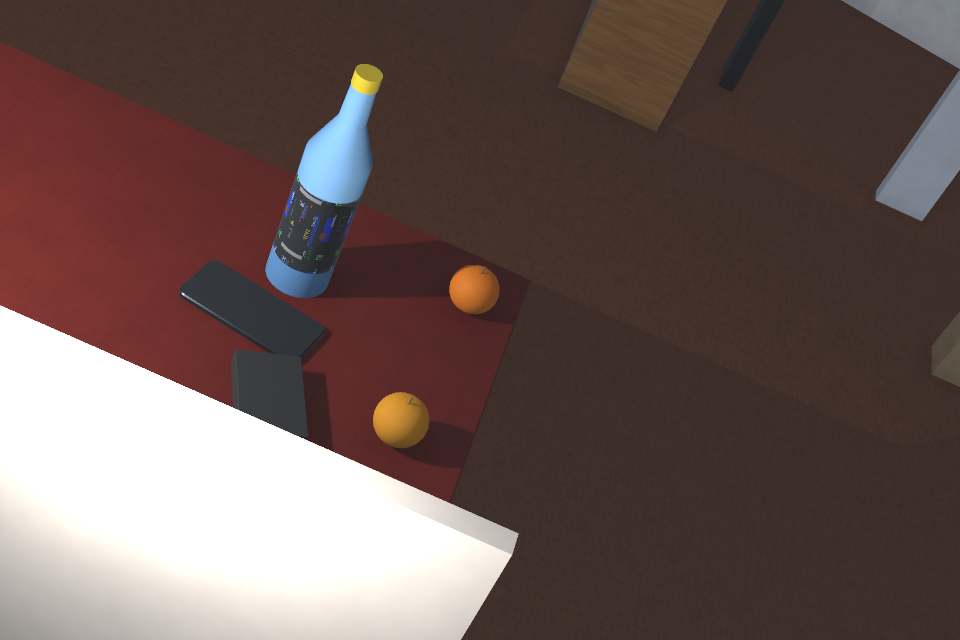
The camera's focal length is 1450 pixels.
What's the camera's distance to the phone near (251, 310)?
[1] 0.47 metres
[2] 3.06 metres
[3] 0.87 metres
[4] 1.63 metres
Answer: 4
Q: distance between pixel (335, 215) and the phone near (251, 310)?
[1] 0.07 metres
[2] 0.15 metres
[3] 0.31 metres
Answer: 2
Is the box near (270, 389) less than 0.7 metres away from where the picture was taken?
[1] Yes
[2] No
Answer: 2
